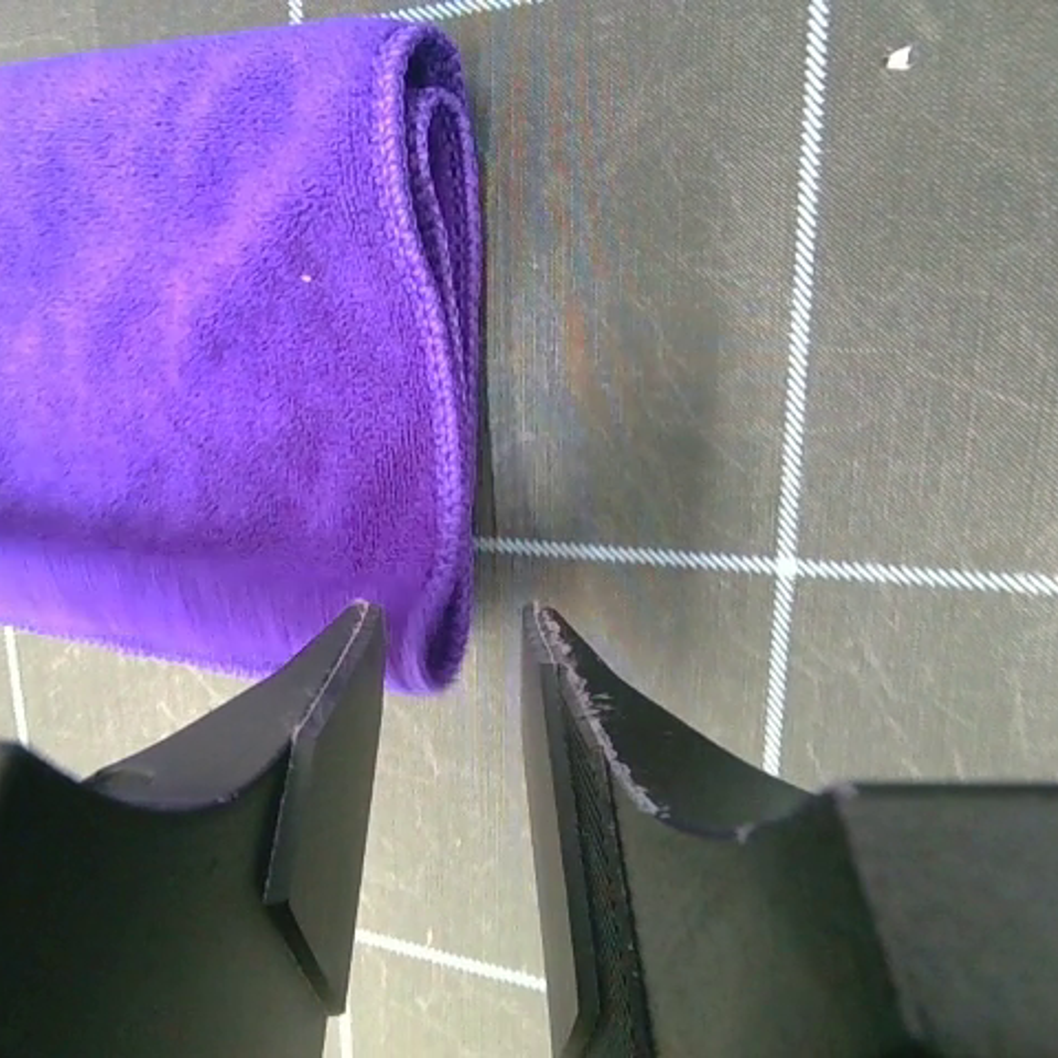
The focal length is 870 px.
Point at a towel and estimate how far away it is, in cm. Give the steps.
Location: (120, 320)
Edge pixels: (117, 51), (117, 646)
Apparent size = 646 − 51 = 595 px
Real size ≈ 13.0 cm
Distance = focal length × real size / apparent size = 870 × 13.0 / 595 = 19.0 cm
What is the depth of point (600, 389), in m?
0.174
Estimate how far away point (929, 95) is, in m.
0.143
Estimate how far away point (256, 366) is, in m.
0.182
